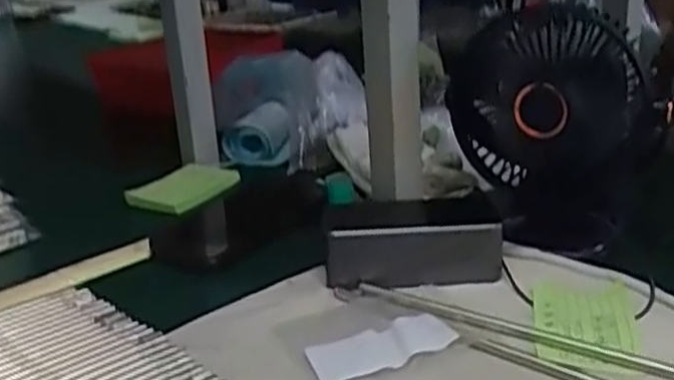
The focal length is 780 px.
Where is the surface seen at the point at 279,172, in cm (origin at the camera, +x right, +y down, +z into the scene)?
(-6.1, -1.8, 82.3)

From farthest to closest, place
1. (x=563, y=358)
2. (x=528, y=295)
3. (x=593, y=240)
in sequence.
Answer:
(x=593, y=240)
(x=528, y=295)
(x=563, y=358)

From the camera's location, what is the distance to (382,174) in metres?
0.627

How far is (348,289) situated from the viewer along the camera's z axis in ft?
1.913

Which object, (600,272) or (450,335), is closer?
(450,335)

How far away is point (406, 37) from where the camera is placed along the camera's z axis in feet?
1.917

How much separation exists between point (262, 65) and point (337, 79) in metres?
0.153

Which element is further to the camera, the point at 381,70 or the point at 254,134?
the point at 254,134

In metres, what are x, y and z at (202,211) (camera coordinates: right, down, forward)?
(-0.133, 0.021, 0.771)

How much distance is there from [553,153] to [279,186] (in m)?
0.326

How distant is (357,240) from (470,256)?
8.7cm

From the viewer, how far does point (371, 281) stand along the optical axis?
585 millimetres

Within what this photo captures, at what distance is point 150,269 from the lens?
63.2 centimetres

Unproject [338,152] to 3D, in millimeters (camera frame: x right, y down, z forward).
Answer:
(2, -38, 807)

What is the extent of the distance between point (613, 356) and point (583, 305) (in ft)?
0.178

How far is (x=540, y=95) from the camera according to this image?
578mm

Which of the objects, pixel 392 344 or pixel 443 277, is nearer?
pixel 392 344

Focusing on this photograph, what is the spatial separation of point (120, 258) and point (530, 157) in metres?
0.345

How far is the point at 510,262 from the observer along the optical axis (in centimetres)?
59.5

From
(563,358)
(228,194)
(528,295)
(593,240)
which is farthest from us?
(228,194)

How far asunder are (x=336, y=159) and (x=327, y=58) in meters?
0.134

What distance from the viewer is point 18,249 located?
687 mm

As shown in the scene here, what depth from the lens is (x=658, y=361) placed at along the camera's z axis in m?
0.476
